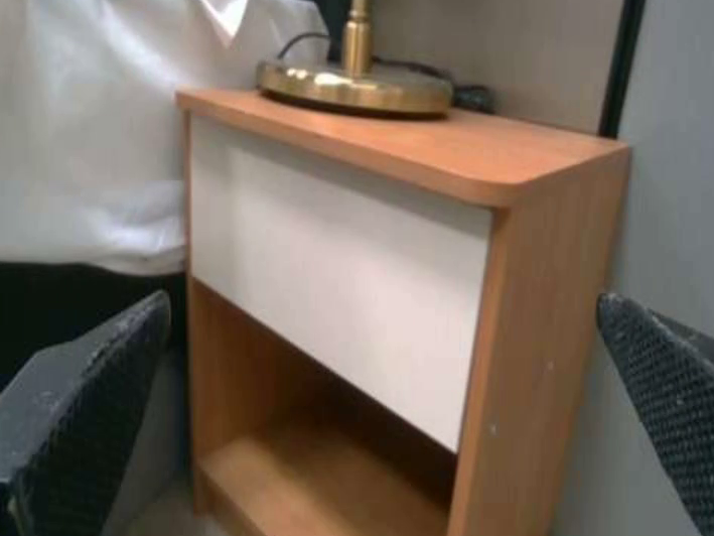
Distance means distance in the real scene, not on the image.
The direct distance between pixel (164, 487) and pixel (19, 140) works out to 40.1 cm.
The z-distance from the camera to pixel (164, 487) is 66.8 cm.
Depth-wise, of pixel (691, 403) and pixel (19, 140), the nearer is pixel (691, 403).
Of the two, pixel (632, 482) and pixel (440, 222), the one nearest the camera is pixel (440, 222).
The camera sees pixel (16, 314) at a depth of 46.3 cm.
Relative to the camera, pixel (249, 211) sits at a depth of 47.3 cm.
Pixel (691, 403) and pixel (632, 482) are 54.9 cm apart.
